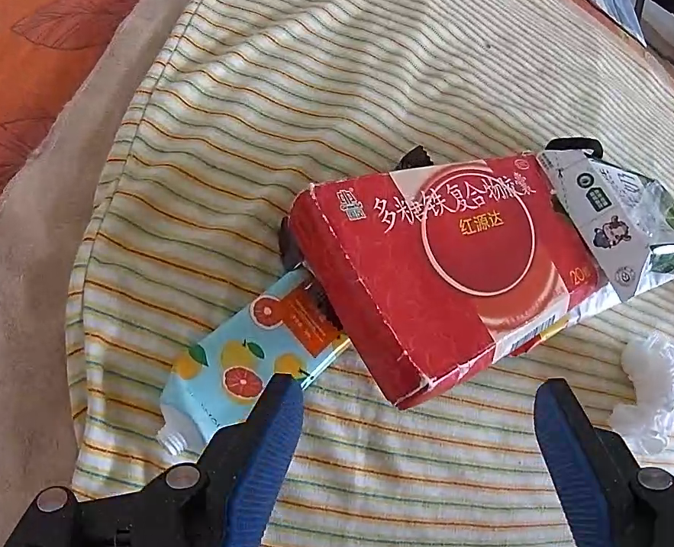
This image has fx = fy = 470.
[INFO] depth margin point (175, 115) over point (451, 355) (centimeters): 4.0
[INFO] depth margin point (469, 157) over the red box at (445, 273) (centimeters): 7.8
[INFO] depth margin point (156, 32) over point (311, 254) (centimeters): 4.0
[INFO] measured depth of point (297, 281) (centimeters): 17.2
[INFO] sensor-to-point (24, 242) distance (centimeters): 14.3
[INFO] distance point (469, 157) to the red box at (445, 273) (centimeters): 10.4
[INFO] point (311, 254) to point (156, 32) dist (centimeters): 14.0
